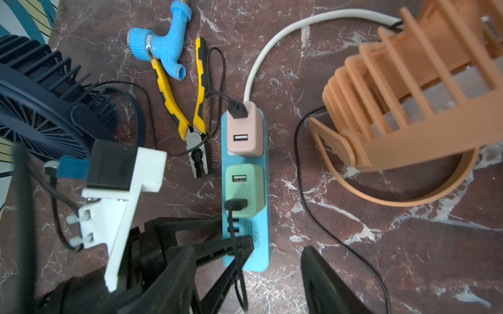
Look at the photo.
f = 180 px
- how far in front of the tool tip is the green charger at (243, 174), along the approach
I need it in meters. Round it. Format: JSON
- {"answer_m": 0.07}
